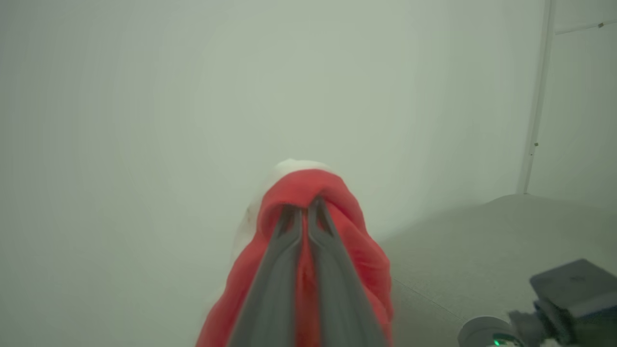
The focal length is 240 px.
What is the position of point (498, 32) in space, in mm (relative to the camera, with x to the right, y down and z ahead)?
(738, -589, 883)

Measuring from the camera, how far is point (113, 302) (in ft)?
1.541

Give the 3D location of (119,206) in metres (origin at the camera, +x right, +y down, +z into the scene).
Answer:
(-0.369, 0.048, 0.446)

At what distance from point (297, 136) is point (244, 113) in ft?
0.475

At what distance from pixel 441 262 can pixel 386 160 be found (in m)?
0.352

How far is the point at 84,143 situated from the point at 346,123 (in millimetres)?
586

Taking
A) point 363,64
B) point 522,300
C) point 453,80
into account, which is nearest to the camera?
point 522,300

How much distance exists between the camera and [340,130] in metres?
0.675

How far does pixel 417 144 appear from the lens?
0.843m

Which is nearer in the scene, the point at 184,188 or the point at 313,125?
the point at 184,188

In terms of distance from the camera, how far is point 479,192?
109.2 cm

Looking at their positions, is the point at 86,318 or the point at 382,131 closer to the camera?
the point at 86,318

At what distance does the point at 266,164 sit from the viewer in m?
0.584

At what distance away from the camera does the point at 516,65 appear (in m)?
1.009

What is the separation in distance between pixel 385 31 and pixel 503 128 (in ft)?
2.801

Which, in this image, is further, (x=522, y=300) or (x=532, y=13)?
(x=532, y=13)

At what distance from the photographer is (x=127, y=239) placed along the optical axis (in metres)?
0.463

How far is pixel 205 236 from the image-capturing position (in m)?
0.543

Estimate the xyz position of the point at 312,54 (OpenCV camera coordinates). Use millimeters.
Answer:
(7, -317, 581)

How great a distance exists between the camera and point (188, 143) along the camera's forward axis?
48.7 centimetres

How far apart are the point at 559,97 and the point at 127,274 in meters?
1.645

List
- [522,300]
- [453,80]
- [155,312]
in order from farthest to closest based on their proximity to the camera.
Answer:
[453,80] > [155,312] > [522,300]

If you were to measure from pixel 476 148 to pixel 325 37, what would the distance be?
85.3 cm
